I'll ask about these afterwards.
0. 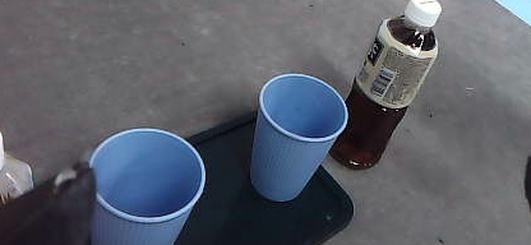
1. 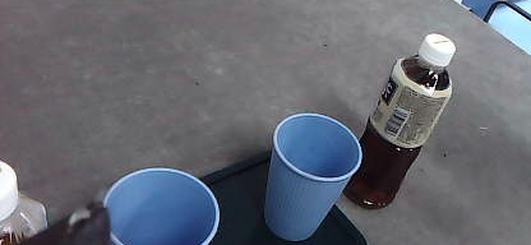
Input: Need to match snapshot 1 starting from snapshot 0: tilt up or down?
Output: up
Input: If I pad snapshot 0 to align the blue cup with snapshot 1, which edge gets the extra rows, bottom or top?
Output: top
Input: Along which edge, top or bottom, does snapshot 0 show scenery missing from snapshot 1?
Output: bottom
